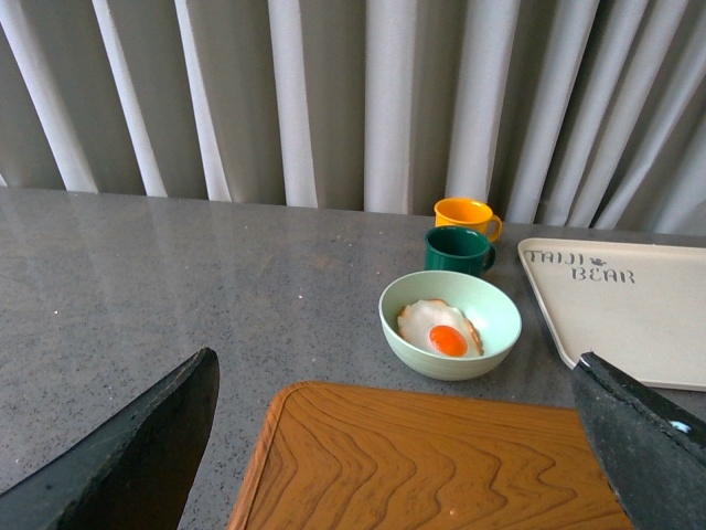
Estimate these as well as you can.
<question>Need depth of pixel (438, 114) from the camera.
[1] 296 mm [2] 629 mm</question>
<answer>2</answer>
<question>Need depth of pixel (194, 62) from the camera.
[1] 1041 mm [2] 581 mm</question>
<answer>2</answer>
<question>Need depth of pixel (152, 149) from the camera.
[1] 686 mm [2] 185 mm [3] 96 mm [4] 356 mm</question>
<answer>1</answer>
